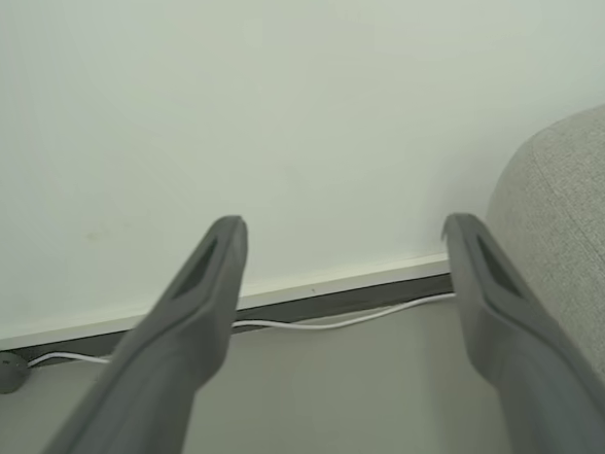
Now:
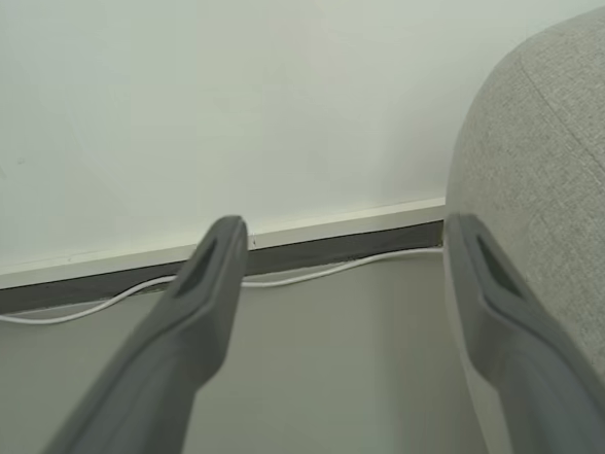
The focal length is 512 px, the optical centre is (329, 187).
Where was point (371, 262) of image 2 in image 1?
[415, 305]
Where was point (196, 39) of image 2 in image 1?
[270, 128]
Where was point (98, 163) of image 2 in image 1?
[185, 227]
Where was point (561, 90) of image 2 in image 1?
[561, 181]
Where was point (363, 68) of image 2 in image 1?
[405, 145]
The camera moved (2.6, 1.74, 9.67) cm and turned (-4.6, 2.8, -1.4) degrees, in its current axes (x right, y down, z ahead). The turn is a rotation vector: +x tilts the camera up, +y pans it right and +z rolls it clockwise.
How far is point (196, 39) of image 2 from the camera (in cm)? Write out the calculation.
Match in image 1: (270, 128)
Lens distortion: small
With the camera's turn undone = (270, 128) rotated by (4.6, -2.8, 1.4) degrees = (246, 84)
Parallax in x = 246 - 196 = 50 px
Pixels from centre = 246 - 329 = -83 px
Depth = (focal length · move right - pixels from centre · move ahead) / parallax = (512 · 2.6 - (-83) · 9.67) / 50 = (1331.2 - (-802.61)) / 50 = 2133.81 / 50 = 42.7 cm
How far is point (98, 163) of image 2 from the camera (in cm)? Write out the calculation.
Match in image 1: (185, 227)
Lens distortion: small
With the camera's turn undone = (185, 227) rotated by (4.6, -2.8, 1.4) degrees = (158, 182)
Parallax in x = 158 - 98 = 60 px
Pixels from centre = 158 - 329 = -171 px
Depth = (focal length · move right - pixels from centre · move ahead) / parallax = (512 · 2.6 - (-171) · 9.67) / 60 = (1331.2 - (-1653.57)) / 60 = 2984.77 / 60 = 49.7 cm
